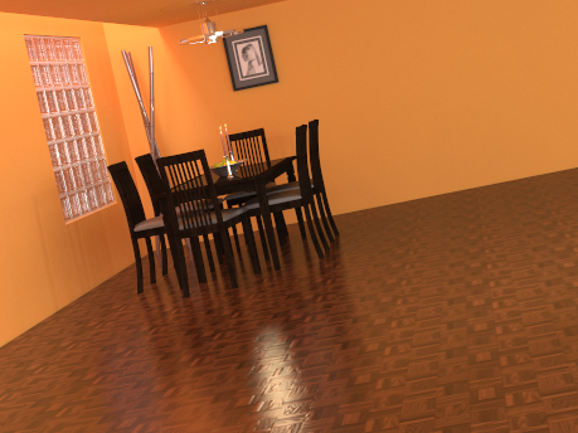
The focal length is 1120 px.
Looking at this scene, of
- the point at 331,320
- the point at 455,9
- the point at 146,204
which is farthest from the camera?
the point at 146,204

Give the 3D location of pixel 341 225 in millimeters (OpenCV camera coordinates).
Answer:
(382, 66, 8030)

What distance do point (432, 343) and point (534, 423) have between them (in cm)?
112

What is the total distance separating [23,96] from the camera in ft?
23.1

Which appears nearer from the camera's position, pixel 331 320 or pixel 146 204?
pixel 331 320

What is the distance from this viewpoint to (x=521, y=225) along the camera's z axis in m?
6.29

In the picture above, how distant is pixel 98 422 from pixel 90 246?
369 cm

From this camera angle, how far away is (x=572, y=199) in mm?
6861

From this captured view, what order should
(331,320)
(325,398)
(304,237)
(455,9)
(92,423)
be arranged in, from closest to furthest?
(325,398)
(92,423)
(331,320)
(304,237)
(455,9)

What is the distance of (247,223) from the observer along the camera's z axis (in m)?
6.67

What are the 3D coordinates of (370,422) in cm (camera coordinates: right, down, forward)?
(25, 61, 337)

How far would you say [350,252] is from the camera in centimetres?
672

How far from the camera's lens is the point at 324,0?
8.55 metres

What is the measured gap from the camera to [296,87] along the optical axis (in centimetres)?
868

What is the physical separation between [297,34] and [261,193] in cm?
241

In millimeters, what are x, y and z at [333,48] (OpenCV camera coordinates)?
(340, -1302, 8590)

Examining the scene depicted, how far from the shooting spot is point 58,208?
7.27 metres

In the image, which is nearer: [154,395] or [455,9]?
[154,395]

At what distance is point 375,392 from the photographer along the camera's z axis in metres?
3.68

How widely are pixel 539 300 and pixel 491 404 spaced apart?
4.05ft

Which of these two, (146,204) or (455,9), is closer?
(455,9)

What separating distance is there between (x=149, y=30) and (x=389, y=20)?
6.19 feet

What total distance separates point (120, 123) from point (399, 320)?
15.4 feet
